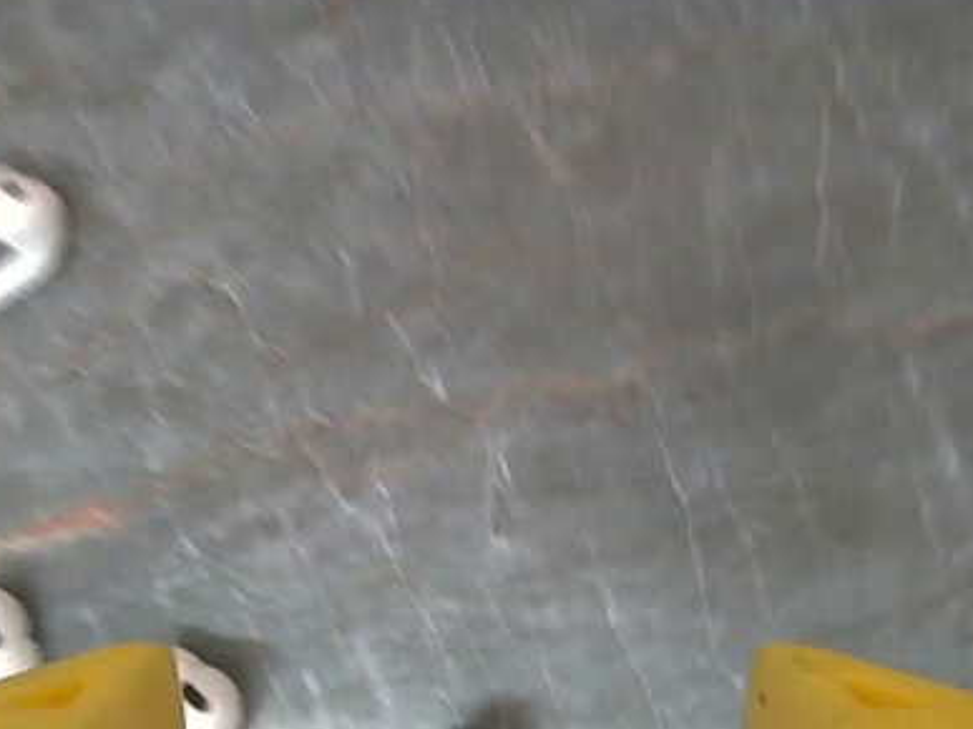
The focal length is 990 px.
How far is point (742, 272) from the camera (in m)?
0.172
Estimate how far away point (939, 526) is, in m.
0.163
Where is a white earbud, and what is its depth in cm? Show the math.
Location: (16, 207)
Edges: (11, 302), (17, 171)
Span in the image = √((17 − 11)² + (302 − 171)²) = 131 px
Actual span ≈ 2.8 cm
Distance from the camera = focal length × actual span / span in the image = 990 × 2.8 / 131 = 21.2 cm
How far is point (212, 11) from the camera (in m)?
0.199
